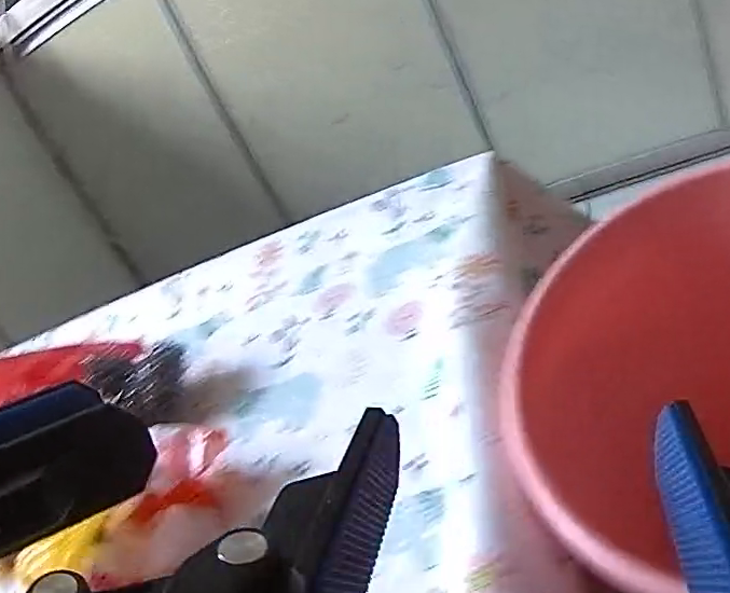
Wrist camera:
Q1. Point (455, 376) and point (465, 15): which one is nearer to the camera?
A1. point (455, 376)

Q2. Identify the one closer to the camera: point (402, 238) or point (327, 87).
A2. point (402, 238)

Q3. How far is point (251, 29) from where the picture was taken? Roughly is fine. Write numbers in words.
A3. nine hundred ninety-eight millimetres

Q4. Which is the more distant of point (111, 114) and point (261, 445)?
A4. point (111, 114)

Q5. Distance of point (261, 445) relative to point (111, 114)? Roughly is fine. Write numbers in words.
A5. nine hundred eighty-five millimetres

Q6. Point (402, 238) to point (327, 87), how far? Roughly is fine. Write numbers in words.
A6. seven hundred thirty-four millimetres

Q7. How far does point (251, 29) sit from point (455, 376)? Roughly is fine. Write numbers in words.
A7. eight hundred eighty-two millimetres

